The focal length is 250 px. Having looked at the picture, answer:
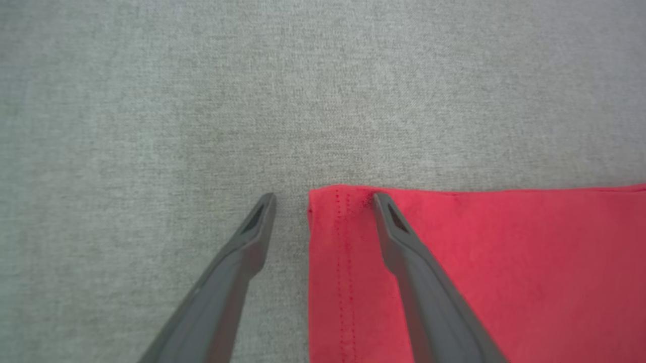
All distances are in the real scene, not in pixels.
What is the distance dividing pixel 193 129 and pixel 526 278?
0.15 meters

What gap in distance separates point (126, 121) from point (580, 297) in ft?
0.69

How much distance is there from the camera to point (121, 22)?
104 millimetres

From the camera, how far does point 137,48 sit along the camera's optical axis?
0.337ft

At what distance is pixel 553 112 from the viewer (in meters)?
0.12

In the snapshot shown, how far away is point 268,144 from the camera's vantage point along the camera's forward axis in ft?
0.33

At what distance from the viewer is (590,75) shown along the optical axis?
5.00 inches

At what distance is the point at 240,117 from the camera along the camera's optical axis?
101mm

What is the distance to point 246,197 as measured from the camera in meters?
0.10

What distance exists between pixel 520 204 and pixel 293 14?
134 millimetres

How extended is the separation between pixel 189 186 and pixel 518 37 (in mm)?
177

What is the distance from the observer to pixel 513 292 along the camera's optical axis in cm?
10.1

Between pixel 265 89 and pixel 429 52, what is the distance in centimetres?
7.9

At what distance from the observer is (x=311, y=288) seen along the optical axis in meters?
0.09

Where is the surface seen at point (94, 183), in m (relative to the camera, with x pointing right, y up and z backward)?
(-0.087, -0.004, -0.092)

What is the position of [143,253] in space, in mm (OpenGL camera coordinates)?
(-66, -30, -91)

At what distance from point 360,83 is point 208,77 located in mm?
65

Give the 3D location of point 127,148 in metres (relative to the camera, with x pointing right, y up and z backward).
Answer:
(-0.076, 0.010, -0.095)
